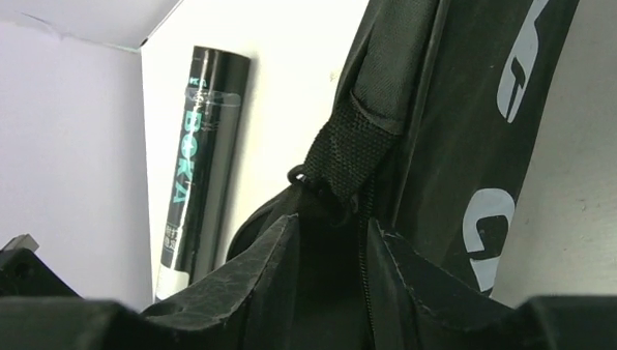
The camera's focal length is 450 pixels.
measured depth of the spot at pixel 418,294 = 0.08 m
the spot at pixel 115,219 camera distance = 0.79 m
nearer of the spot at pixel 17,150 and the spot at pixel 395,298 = The spot at pixel 395,298
